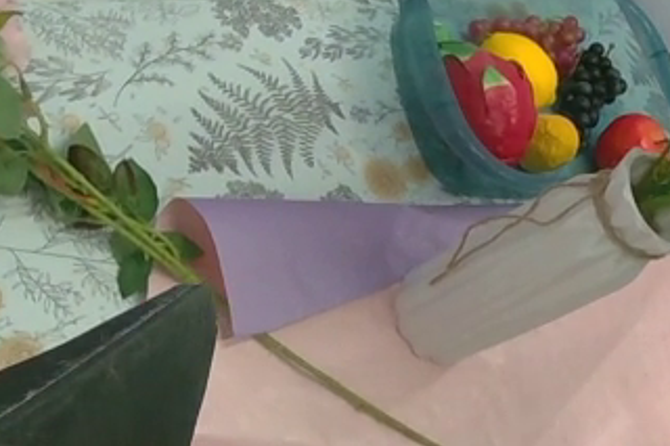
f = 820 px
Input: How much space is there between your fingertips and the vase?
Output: 0.395 metres
